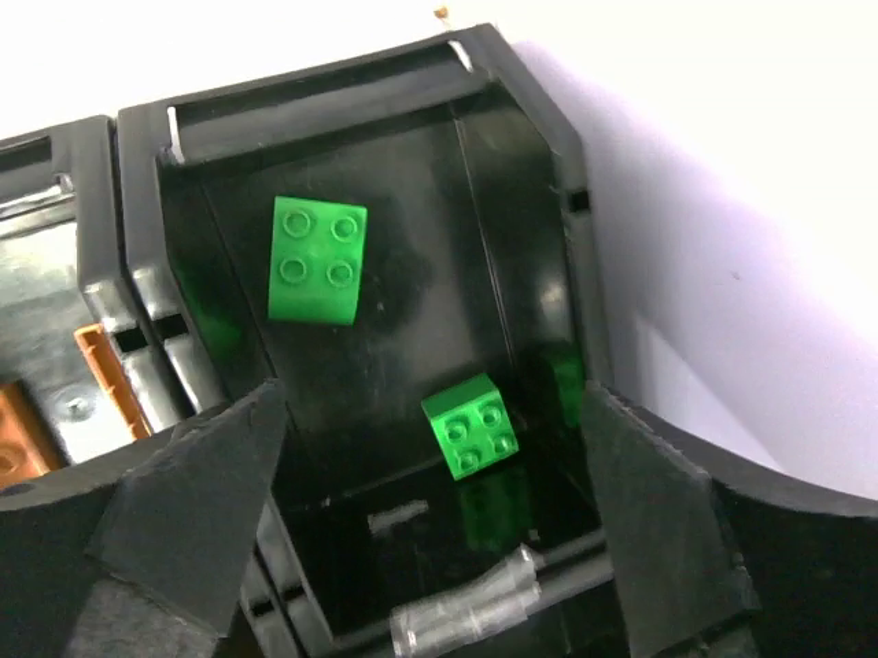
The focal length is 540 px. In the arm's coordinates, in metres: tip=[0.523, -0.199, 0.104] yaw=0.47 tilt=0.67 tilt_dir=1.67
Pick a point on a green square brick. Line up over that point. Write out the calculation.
Green square brick: at (318, 240)
Going straight down, the gripper lands at: (386, 322)
Error right in the picture ≈ -0.026 m
Error up in the picture ≈ 0.037 m
Picture right, in the arm's axes = (cos(yaw), sin(yaw)) = (cos(0.47), sin(0.47)) = (0.892, 0.453)
Picture up, in the arm's axes = (-sin(yaw), cos(yaw)) = (-0.453, 0.892)
Move = error right × picture right + error up × picture up = -0.026 × (0.892, 0.453) + 0.037 × (-0.453, 0.892) = (-0.040, 0.021) m
Goal = tip + move = (0.523, -0.199) + (-0.040, 0.021) = (0.483, -0.178) m
Length of the move = √((-0.040)² + 0.021²) = 0.045 m
Lined up before the move (within 0.02 m)? 0.045 ≥ 0.02, so no
